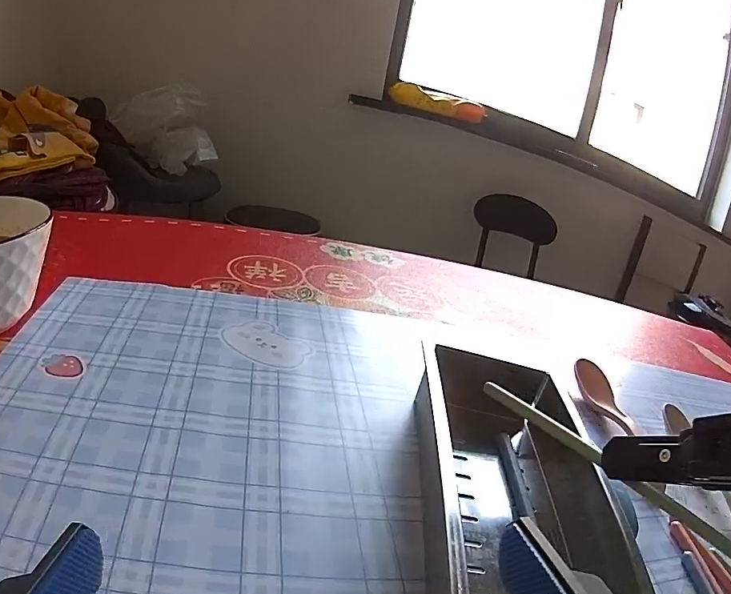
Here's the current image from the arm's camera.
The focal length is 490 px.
<question>Camera-to-spot at pixel (x=706, y=227) range?
A. 61 inches B. 41 inches</question>
<answer>A</answer>
<question>dist the spot at pixel (x=530, y=45) to the spot at pixel (x=595, y=335)?
A. 100 inches B. 48 inches C. 209 inches</question>
<answer>B</answer>
<question>Range to the spot at pixel (x=327, y=479)?
A. 9 inches B. 3 inches C. 5 inches D. 2 inches</question>
<answer>A</answer>
<question>Next, the distance between the spot at pixel (x=620, y=97) and the spot at pixel (x=327, y=479).
A. 69 inches B. 144 inches C. 33 inches</question>
<answer>A</answer>
<question>How far apart, point to point, are the spot at pixel (x=31, y=529) and the spot at pixel (x=508, y=450)?
A. 30 inches B. 17 inches C. 10 inches D. 6 inches</question>
<answer>C</answer>
<question>How far back from the lens is the spot at pixel (x=508, y=450)?
A. 31 inches B. 6 inches C. 11 inches D. 18 inches</question>
<answer>C</answer>
<question>Need depth of the spot at pixel (x=595, y=335) from the camera.
A. 35 inches B. 21 inches C. 8 inches D. 13 inches</question>
<answer>B</answer>
